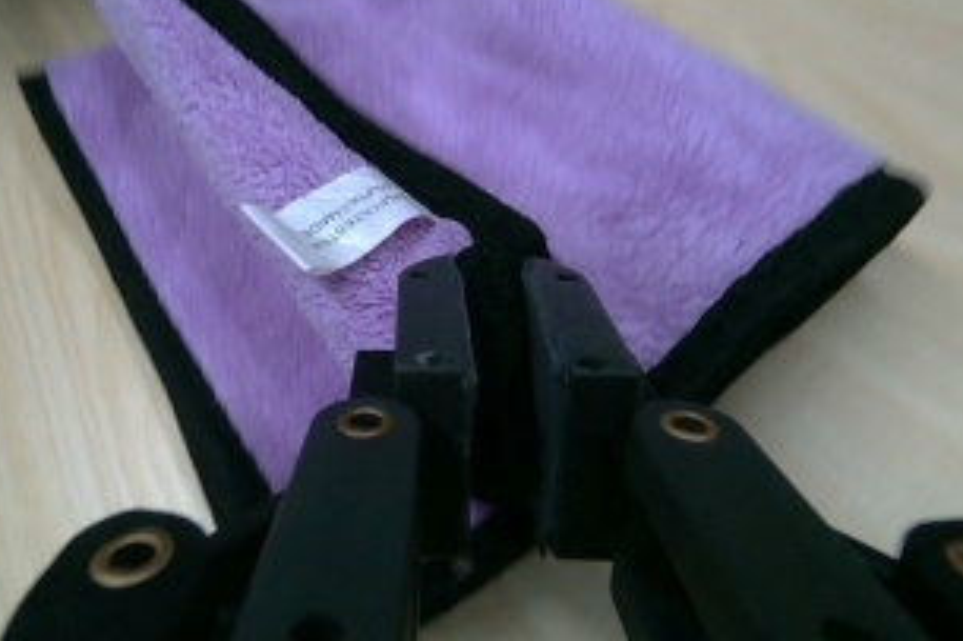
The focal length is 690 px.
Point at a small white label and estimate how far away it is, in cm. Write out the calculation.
Location: (314, 235)
Endpoints: (276, 242), (408, 199)
Size in the image = √((408 − 276)² + (242 − 199)²) = 139 px
Actual size ≈ 2.3 cm
Distance = focal length × actual size ÷ size in the image = 690 × 2.3 ÷ 139 = 11.4 cm
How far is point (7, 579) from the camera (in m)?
0.14
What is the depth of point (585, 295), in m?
0.09
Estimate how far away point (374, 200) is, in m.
0.12
